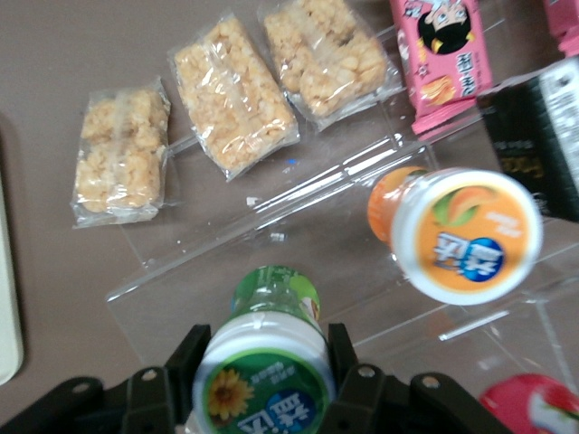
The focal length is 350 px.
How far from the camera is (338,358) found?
0.12 metres

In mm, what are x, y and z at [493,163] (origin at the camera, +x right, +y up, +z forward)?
(128, 35, 222)

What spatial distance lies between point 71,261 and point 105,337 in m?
0.08

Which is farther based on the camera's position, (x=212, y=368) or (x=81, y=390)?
(x=212, y=368)

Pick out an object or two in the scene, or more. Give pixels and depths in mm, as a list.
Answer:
- green gum [266,371]: 122 mm

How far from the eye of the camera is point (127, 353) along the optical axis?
1.097 feet

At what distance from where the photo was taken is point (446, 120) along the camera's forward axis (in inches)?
9.60

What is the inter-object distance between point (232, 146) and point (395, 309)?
0.20 m

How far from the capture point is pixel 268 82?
249mm

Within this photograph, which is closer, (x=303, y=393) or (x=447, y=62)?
(x=303, y=393)

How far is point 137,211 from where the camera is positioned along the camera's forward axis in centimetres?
25.4

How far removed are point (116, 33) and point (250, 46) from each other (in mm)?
125

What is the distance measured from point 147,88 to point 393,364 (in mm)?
326

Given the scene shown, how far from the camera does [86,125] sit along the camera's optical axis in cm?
27.3

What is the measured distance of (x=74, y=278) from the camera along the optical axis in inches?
12.77

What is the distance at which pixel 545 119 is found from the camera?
155mm

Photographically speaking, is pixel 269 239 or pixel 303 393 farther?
pixel 269 239

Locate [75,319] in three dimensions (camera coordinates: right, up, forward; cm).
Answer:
(-20.9, -9.8, 33.1)
